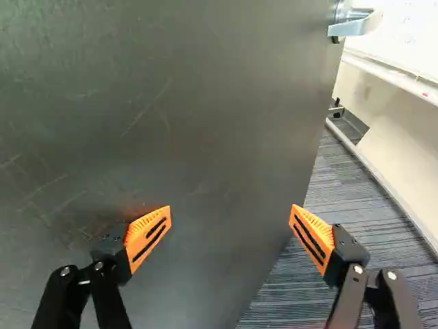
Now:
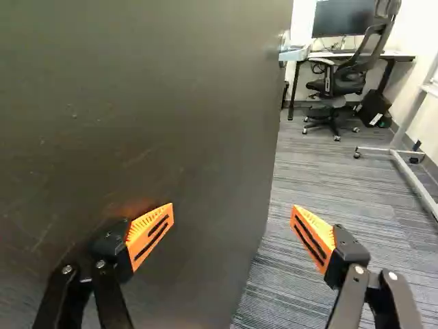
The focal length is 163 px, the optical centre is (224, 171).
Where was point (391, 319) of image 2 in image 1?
on the gripper
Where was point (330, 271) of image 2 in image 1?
on the gripper
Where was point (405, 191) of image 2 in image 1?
[332, 142]
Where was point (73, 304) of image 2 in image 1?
on the gripper
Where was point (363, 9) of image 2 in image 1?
out of view
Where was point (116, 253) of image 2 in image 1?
on the gripper
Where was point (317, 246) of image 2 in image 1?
on the gripper
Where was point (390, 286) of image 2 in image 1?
on the gripper
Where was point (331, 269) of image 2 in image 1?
on the gripper
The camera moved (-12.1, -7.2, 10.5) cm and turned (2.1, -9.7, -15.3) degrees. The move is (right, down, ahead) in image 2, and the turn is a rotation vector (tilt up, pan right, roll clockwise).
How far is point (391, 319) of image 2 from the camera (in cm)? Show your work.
Same point in image 1: it moves with the camera, so can't triangulate
Depth ≈ 7.8 cm
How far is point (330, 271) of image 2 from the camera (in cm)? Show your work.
Same point in image 1: it moves with the camera, so can't triangulate
Depth ≈ 11.3 cm
